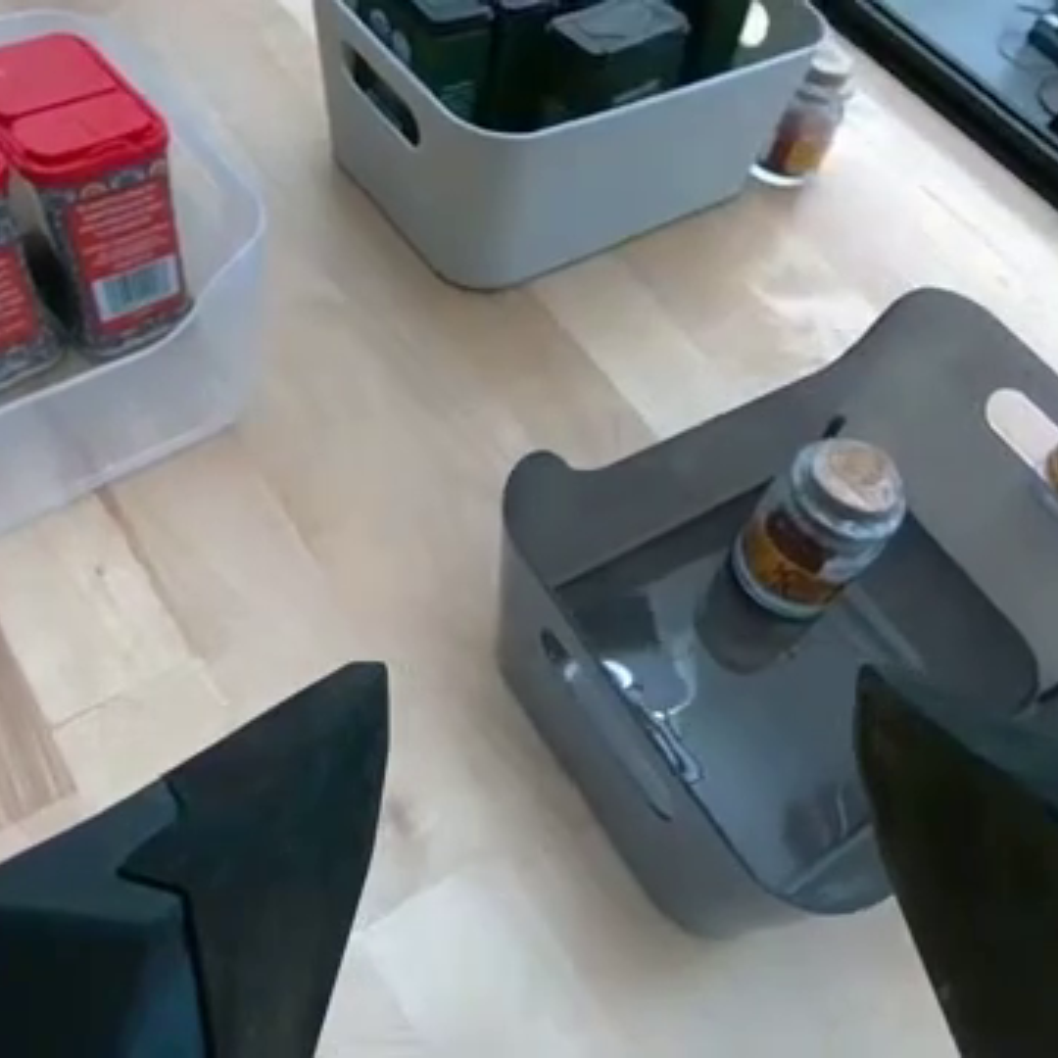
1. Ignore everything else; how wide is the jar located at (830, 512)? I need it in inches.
It's about 1.6 in across.
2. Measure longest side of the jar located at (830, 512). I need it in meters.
0.066 m or so.
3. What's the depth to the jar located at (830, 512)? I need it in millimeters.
Somewhere near 296 mm.
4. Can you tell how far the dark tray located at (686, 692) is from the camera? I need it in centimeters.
The depth is 31.8 cm.
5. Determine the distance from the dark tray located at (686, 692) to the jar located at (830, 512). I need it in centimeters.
Roughly 7.5 cm.
